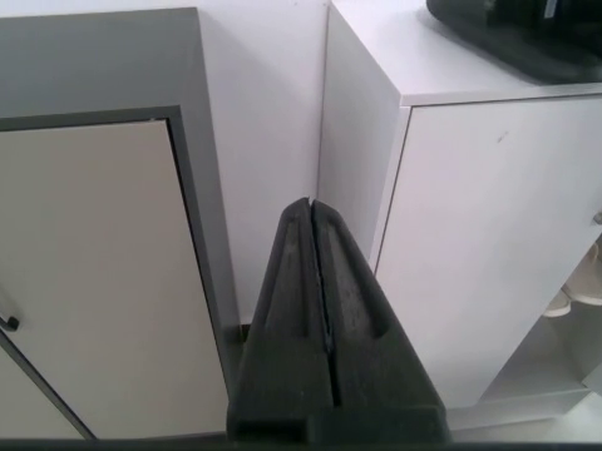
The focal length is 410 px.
From the point at x=143, y=350, how far is the point at x=36, y=193? Use centimeters. Round it. Answer: 25
Which is the more distant of the point at x=390, y=65 and the point at x=143, y=350? Answer: point at x=143, y=350
Nearer to camera: the point at x=60, y=336, or the point at x=20, y=231? Answer: point at x=20, y=231
Depth of the point at x=575, y=196 from the viewer? Use centimeters. Round it. Answer: 41
Compare the depth of the point at x=276, y=211 and the point at x=36, y=193. Which is farther? Answer: point at x=276, y=211
What's the straight distance from the point at x=390, y=65 over to the point at x=20, y=231? Use centimeters. Round it. Answer: 35
